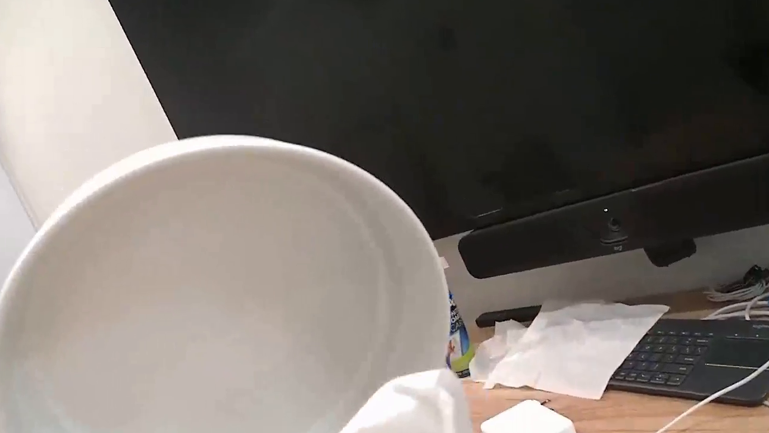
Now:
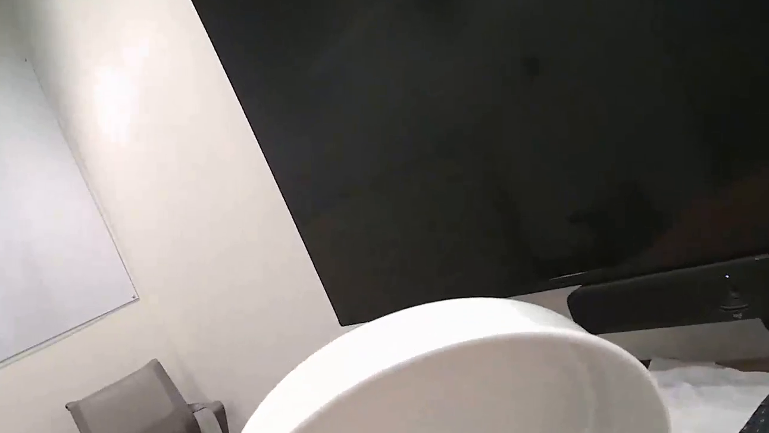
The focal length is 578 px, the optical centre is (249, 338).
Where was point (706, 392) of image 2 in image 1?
[595, 326]
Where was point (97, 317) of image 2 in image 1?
hidden
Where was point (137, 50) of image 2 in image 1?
[47, 27]
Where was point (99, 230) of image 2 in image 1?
[19, 214]
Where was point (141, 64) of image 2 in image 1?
[51, 41]
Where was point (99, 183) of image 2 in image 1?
[17, 166]
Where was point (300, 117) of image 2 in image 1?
[201, 83]
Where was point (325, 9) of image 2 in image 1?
out of view
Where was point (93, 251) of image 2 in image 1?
[13, 236]
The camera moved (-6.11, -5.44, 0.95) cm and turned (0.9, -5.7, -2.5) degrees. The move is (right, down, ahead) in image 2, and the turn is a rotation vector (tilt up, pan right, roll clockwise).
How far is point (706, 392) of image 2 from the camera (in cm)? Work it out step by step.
In image 1: (595, 326)
Lens distortion: too large to triangulate
Depth by eye: about 72.5 cm
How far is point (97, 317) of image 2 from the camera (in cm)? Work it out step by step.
In image 1: hidden, so can't triangulate
Depth by eye: about 251.0 cm
